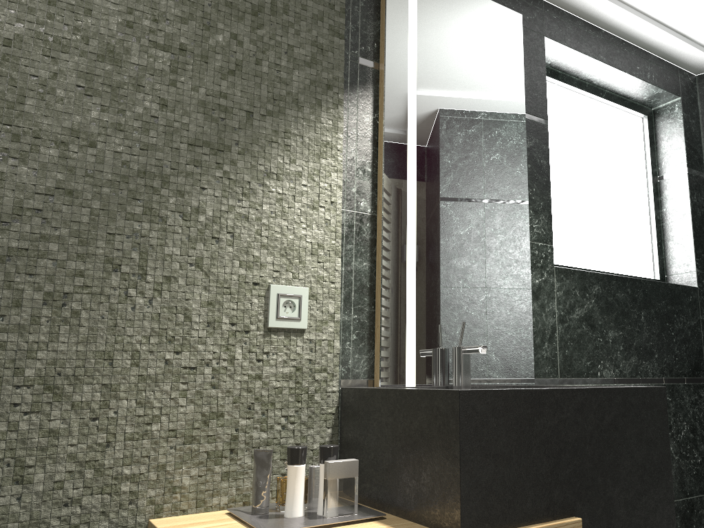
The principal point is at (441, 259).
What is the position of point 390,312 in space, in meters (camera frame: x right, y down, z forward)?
(-0.17, 0.17, 1.98)

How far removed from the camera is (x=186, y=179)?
1713 mm

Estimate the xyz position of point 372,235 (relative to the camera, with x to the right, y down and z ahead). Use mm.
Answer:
(-238, -82, 2046)

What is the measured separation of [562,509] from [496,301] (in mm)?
883

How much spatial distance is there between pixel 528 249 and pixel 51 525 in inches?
68.4

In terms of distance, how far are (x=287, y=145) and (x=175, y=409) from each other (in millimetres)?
853

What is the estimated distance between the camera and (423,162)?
2.16 m

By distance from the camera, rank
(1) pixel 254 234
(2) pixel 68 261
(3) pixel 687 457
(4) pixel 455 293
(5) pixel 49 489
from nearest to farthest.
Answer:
(5) pixel 49 489
(2) pixel 68 261
(1) pixel 254 234
(4) pixel 455 293
(3) pixel 687 457

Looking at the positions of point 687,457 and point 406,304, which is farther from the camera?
point 687,457

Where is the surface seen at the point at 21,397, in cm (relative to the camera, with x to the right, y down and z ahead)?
(-99, 33, 142)

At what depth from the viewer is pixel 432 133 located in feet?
7.26

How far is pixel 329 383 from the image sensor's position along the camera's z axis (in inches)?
73.4

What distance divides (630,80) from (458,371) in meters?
1.97

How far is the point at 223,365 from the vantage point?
169 centimetres

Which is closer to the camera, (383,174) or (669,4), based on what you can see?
(383,174)

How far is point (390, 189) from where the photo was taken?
206cm

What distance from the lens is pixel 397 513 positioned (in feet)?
5.09

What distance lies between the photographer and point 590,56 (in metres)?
2.93

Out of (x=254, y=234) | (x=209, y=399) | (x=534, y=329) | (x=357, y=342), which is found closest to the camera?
(x=209, y=399)

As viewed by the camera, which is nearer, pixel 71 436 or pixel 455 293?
pixel 71 436

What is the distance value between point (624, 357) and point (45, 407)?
2.18 meters

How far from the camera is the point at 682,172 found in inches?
130

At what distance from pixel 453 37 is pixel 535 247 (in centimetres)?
90
